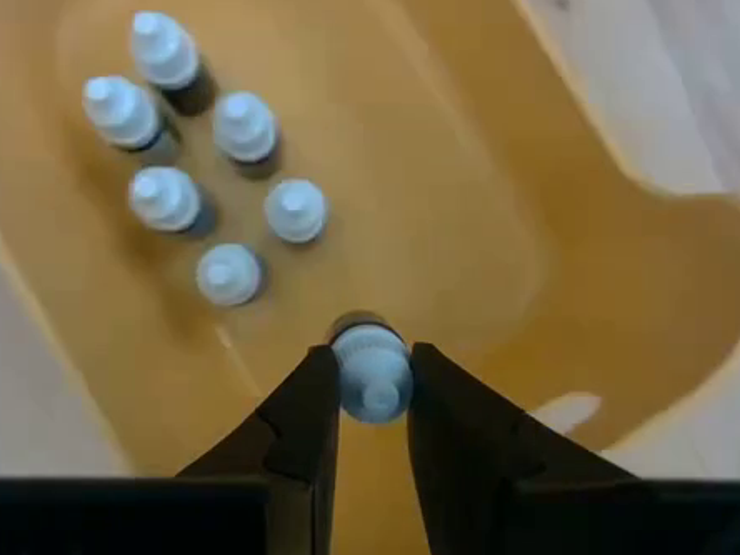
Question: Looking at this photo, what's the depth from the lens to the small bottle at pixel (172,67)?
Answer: around 172 mm

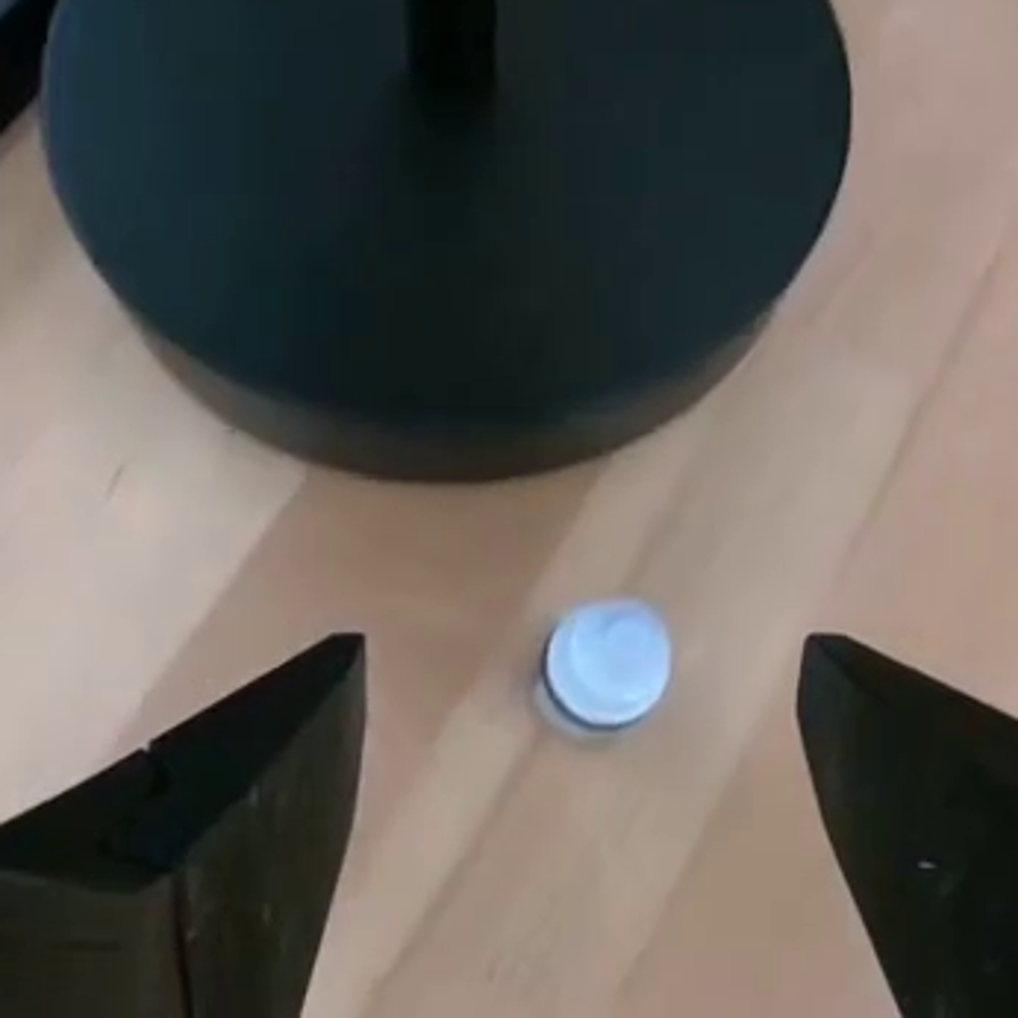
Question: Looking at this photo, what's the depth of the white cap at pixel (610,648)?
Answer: around 141 mm

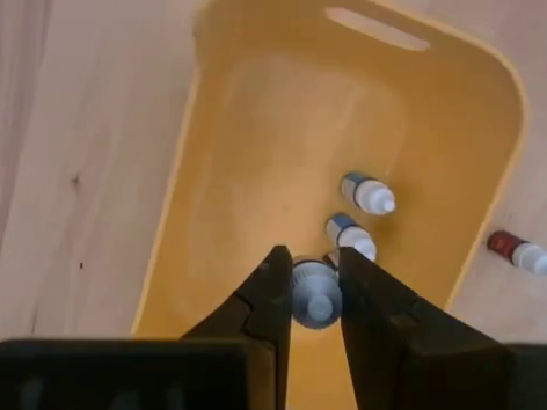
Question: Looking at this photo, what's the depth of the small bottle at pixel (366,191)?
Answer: around 201 mm

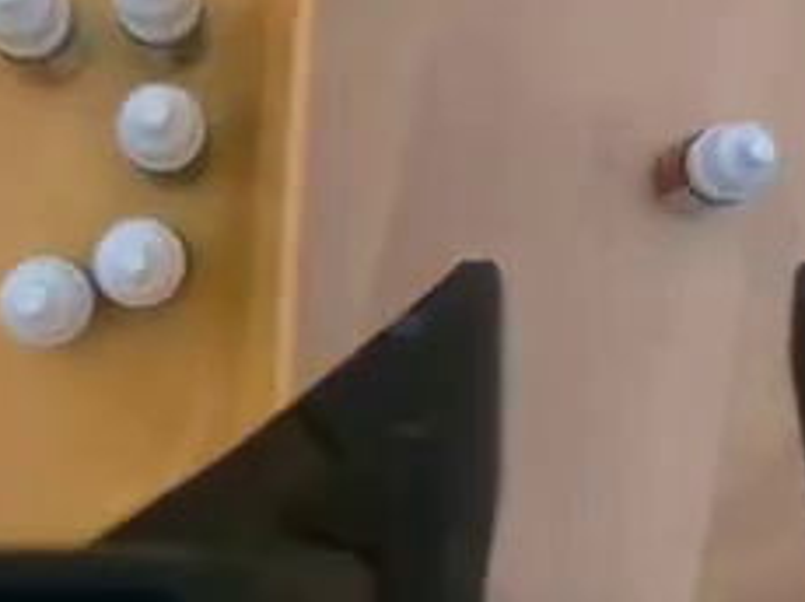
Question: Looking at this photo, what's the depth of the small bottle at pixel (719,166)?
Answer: around 257 mm

